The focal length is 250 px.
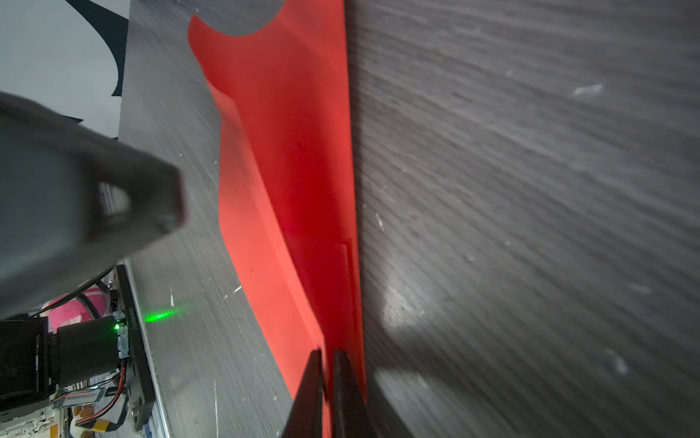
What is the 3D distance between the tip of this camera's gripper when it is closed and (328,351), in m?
0.006

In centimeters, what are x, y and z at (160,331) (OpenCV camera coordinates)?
(-18.1, 10.6, 25.2)

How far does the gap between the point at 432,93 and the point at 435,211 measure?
1.26 inches

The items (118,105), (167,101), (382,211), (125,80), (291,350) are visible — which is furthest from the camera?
(118,105)

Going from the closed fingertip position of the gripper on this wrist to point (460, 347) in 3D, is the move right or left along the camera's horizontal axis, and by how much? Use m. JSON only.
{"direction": "right", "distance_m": 0.036}

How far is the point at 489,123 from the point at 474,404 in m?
0.070

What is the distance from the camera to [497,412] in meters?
0.063

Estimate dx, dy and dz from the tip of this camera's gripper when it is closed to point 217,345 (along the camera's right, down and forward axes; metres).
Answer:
(-0.080, 0.029, 0.073)

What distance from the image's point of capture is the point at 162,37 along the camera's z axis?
0.766 ft

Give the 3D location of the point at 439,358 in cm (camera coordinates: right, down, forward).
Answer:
(3.1, 3.8, 7.2)

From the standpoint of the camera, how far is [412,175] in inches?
3.00

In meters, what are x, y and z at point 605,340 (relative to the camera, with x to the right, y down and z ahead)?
(0.056, 0.023, 0.051)

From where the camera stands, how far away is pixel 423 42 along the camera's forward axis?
73mm

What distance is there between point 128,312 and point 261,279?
0.303m

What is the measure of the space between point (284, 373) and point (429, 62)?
0.429 feet

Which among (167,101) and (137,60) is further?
(137,60)

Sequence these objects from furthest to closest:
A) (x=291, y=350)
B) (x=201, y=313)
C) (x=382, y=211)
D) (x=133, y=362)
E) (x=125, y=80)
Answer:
(x=125, y=80)
(x=133, y=362)
(x=201, y=313)
(x=291, y=350)
(x=382, y=211)

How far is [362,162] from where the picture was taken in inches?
3.45

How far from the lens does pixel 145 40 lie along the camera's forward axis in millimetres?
272

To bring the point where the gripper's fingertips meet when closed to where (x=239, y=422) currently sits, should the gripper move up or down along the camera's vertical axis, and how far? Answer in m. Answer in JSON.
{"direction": "down", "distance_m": 0.064}

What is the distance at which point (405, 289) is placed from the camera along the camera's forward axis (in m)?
0.079

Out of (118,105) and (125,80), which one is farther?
(118,105)

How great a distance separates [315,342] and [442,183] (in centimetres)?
7.3

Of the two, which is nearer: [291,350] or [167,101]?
[291,350]

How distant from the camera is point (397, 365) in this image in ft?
0.267

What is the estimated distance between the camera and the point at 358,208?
0.089 m
